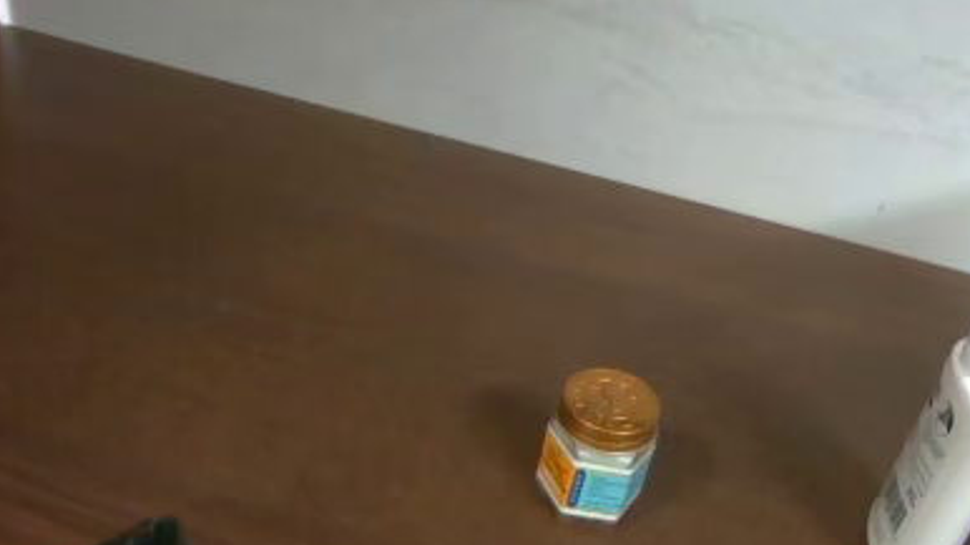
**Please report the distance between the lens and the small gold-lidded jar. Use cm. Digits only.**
31.2

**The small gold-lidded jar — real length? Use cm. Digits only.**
6.0

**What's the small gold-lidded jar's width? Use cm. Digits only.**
4.0

